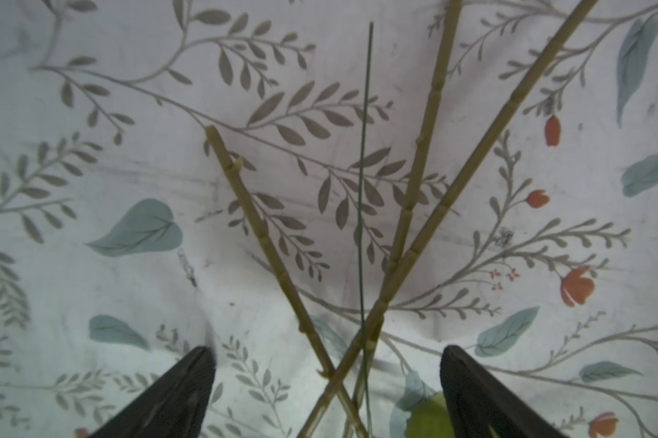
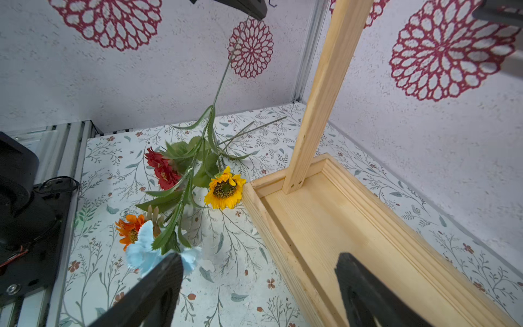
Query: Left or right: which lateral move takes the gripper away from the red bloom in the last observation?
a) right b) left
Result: a) right
